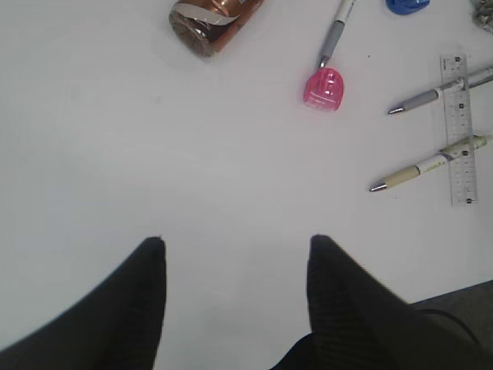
Operator: Tearing strips off a print of this image starting at its top, which of the grey pen near (347, 7) or the ruler near (457, 102) is torn away first?
1. the grey pen
2. the ruler
Robot: 1
Operator: To move the grey pen near (347, 7) farther from the frame's centre, would a right or left pan of the camera help?
1. right
2. left
Robot: 2
Operator: If this photo were flipped horizontally, which side of the bottle near (209, 15) would the ruler near (457, 102) appear on, left or right?
1. left
2. right
Robot: 1
Operator: After rotating the frame by 180°, which direction from the grey pen near (347, 7), right or left, would you look to find the bottle near (209, 15)?
1. right
2. left
Robot: 1
Operator: As a diptych made by cutting this image in two, which panel omits the ruler near (457, 102), right or left?
1. right
2. left
Robot: 2
